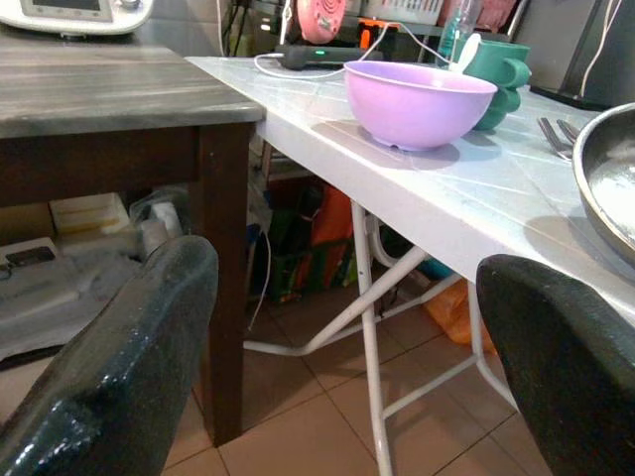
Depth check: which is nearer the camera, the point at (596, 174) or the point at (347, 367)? The point at (596, 174).
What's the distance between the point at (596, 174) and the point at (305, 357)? 0.892 m.
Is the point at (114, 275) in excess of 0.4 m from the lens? Yep.
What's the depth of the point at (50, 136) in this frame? 0.365 m.
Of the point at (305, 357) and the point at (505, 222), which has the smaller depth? The point at (505, 222).
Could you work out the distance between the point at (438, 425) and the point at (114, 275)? 0.799 m.
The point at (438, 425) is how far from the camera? 0.933 m.
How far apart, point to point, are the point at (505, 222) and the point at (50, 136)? 0.394 m.
